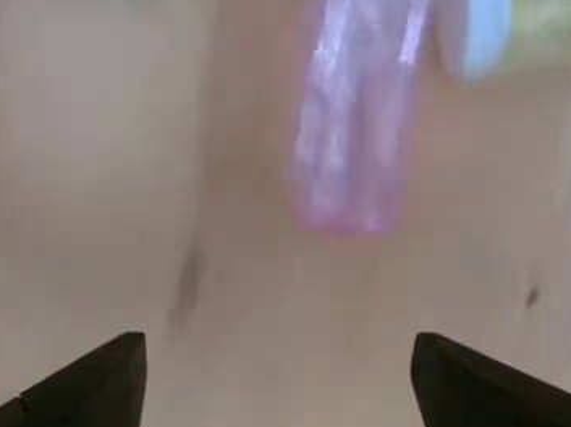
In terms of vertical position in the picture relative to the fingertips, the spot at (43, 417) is further down.
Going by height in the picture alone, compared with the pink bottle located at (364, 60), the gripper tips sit lower.
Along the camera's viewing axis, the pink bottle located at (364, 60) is 12.3cm out.
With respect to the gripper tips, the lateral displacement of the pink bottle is 2.1cm to the right.
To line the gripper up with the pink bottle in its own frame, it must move 6.0cm up.
